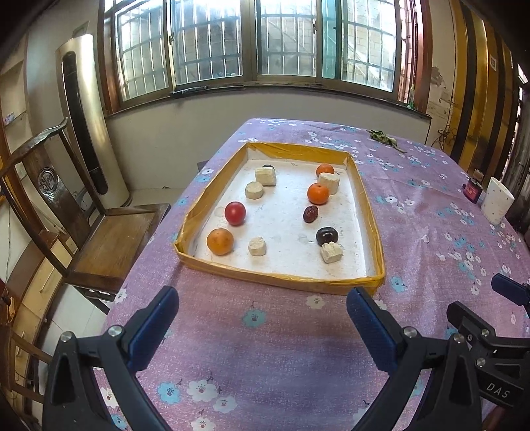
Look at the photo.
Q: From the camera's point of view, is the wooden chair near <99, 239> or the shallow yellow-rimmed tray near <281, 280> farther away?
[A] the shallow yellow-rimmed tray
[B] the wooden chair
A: B
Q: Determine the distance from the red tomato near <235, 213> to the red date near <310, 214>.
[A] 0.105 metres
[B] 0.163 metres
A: A
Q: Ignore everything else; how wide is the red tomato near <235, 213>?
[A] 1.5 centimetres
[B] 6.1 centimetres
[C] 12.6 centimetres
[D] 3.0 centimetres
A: D
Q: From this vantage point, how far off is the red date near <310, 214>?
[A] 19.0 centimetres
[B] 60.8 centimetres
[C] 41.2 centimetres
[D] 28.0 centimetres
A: D
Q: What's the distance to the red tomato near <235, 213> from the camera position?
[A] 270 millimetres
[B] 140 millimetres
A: A
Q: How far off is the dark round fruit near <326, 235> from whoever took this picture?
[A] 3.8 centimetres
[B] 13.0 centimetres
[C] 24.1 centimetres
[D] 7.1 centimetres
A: C
